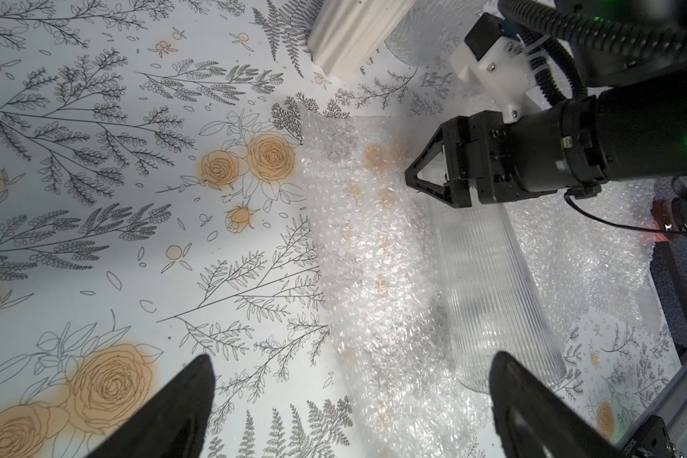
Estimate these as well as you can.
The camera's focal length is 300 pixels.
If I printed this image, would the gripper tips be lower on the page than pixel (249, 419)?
No.
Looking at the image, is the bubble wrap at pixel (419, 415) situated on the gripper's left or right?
Right, judging by the image.
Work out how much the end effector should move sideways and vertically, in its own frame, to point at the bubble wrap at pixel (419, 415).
The gripper should go 6.3 centimeters right and 19.3 centimeters down.
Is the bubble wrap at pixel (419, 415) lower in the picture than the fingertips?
Yes.
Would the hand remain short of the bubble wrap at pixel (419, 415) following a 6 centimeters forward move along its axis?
Yes.
